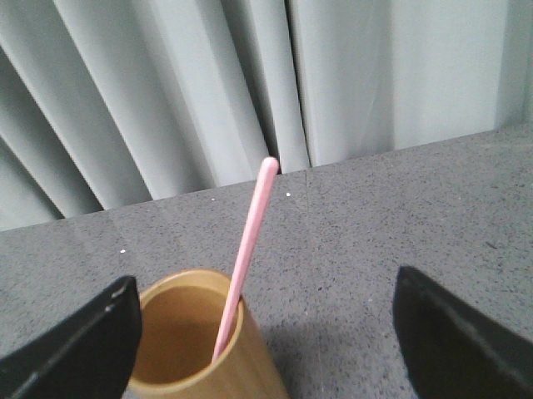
The alignment correction needed for the pale pink chopstick in the end effector's frame is 1 millimeter left and 14 millimeters up.
The approach depth from the fingertips to the pale pink chopstick is about 87 millimeters.
